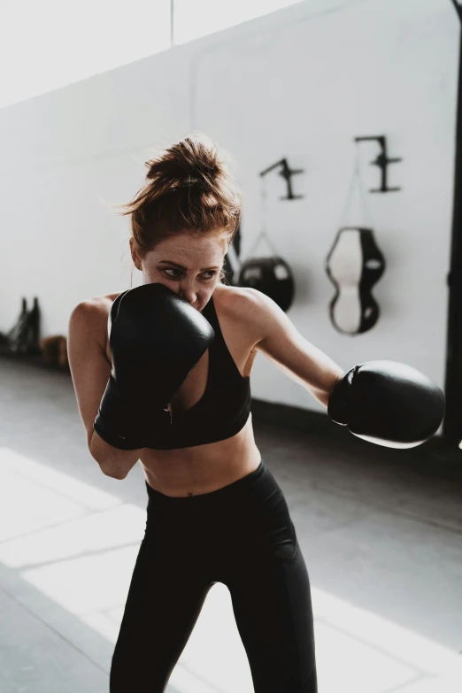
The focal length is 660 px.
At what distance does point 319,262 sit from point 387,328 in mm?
657

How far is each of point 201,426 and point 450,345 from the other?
2.76 metres

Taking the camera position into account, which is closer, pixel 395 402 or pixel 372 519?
pixel 395 402

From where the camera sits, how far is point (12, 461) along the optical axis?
3.76 metres

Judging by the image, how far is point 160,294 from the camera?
3.32 ft

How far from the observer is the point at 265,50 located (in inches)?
175

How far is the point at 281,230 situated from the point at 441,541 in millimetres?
2473

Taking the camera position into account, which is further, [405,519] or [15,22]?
[15,22]

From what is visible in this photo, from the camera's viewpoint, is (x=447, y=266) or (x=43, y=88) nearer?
(x=447, y=266)

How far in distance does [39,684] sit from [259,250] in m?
3.39

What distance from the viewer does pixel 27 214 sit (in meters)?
7.16

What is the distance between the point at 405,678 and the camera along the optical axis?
181cm

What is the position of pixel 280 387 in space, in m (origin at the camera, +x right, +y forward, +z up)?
(0.35, 4.71, -0.29)

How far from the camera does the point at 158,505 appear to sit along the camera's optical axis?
1186 mm

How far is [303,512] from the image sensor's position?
9.78 feet

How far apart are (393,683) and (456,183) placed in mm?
2526

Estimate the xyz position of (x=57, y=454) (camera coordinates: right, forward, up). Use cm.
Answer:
(-101, 388, -63)

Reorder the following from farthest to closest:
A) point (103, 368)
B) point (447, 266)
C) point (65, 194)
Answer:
point (65, 194)
point (447, 266)
point (103, 368)

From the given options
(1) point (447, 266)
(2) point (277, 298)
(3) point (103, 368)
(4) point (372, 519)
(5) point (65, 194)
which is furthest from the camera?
(5) point (65, 194)

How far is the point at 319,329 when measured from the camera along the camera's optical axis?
438 cm

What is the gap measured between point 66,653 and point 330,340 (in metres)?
2.81

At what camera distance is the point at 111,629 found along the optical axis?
2062 millimetres

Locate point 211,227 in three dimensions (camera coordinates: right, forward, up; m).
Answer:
(-0.03, 1.03, 0.19)
